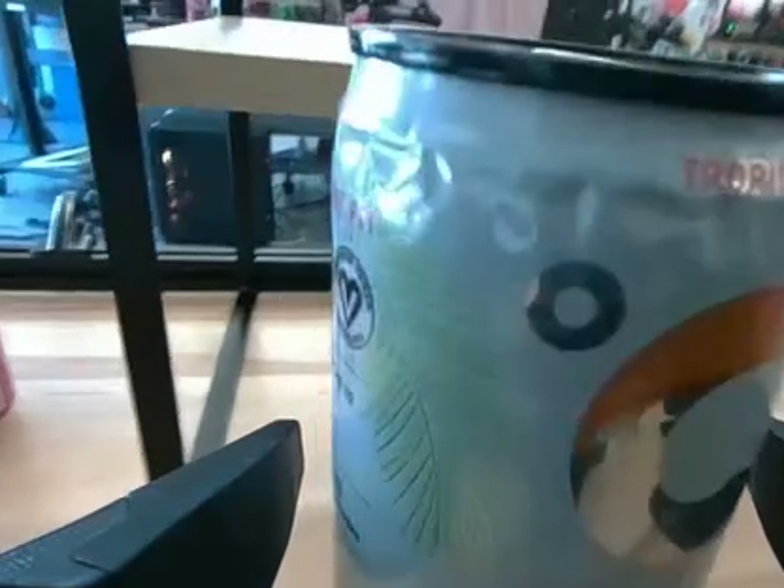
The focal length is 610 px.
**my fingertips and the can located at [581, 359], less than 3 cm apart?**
No

